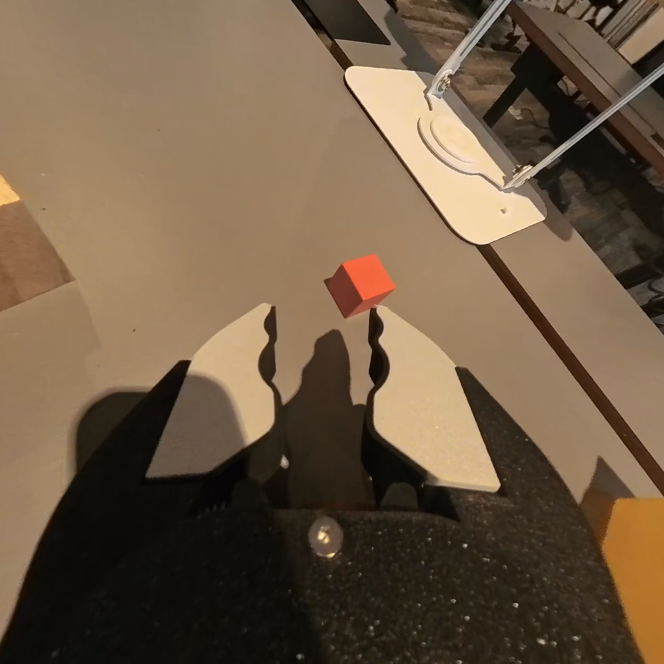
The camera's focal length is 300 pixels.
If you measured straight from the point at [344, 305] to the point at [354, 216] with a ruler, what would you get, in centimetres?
8.3 cm
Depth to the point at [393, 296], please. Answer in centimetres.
20.9 cm
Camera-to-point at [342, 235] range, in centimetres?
21.3 cm
